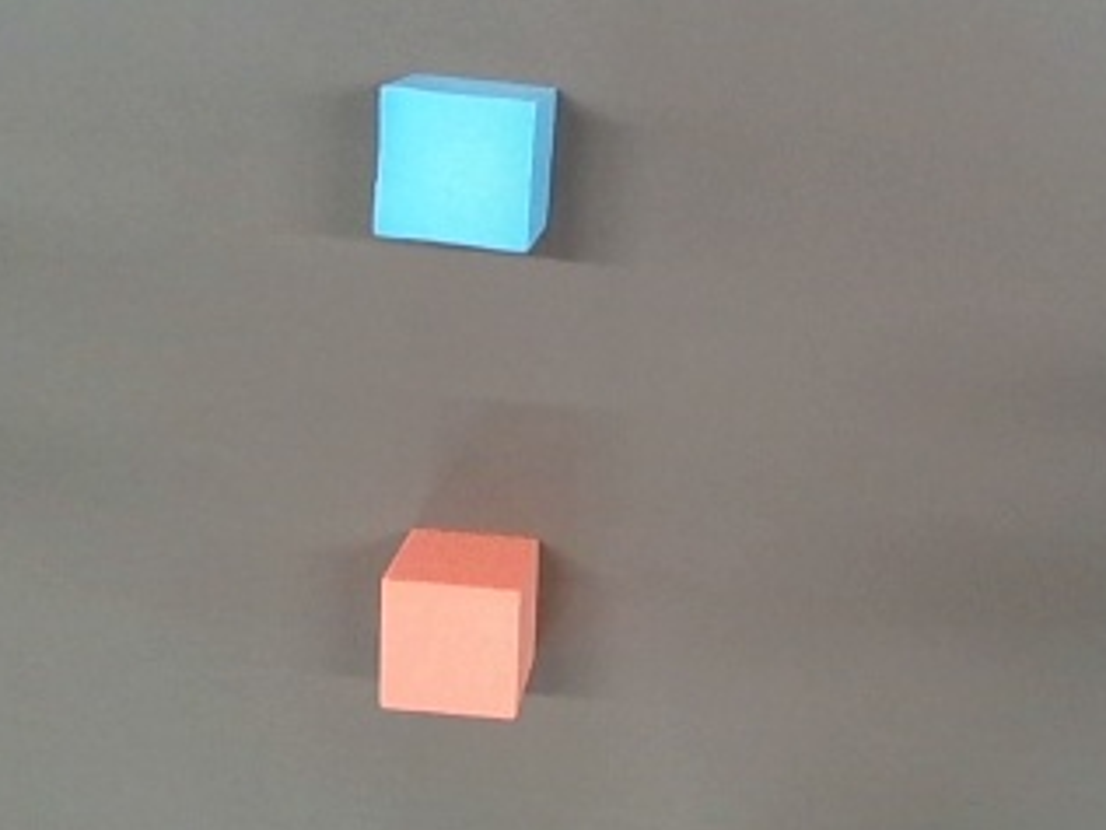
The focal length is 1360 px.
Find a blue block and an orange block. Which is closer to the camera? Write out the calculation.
Blue block: pixel (470, 162), depth ≈ 52.4 cm
Orange block: pixel (453, 621), depth ≈ 58.3 cm
Depths: 52.4 < 58.3
Answer: blue block
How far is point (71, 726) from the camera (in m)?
0.669
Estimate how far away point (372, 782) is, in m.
0.675
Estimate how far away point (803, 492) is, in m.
0.625
